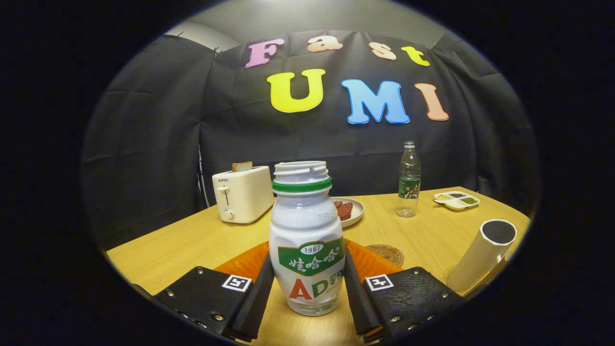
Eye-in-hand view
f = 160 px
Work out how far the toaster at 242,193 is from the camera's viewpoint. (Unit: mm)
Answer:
I'd estimate 367 millimetres.
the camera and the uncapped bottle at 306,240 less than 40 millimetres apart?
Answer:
no
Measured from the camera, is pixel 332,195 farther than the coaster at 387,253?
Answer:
yes
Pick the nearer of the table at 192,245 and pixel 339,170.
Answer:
It's the table at 192,245.
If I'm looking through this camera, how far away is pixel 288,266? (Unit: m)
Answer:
Approximately 0.089 metres.
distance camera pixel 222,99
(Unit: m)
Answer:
0.727 metres.
